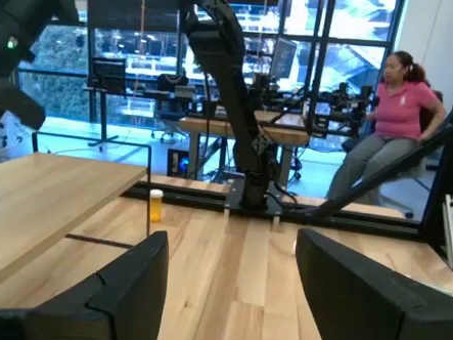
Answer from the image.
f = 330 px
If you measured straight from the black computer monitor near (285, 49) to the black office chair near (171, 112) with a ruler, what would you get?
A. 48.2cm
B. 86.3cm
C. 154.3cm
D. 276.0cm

C.

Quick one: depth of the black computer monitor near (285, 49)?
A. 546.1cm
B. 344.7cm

B.

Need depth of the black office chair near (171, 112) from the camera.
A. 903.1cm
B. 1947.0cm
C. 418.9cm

C.

